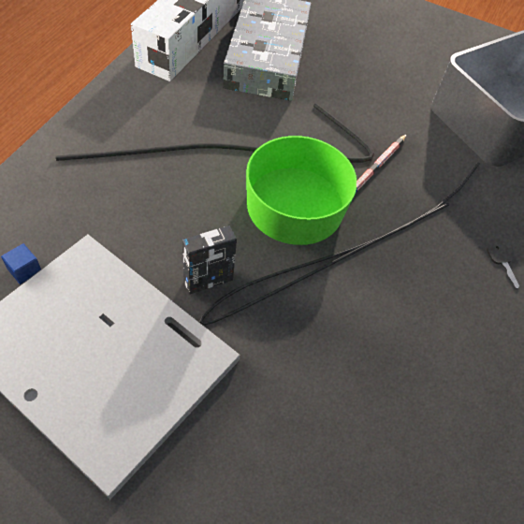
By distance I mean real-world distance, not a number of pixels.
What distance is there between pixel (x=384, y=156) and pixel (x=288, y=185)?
12.5 cm
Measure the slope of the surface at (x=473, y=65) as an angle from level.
90 deg
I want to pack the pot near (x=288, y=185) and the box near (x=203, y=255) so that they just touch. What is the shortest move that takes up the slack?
5.6 cm
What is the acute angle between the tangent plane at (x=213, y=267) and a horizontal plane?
90 deg
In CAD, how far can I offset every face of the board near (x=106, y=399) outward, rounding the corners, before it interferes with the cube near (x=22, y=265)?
0.5 cm
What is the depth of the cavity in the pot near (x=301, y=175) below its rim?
4.5 cm
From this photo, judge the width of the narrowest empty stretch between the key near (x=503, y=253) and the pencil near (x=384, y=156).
15.0 cm
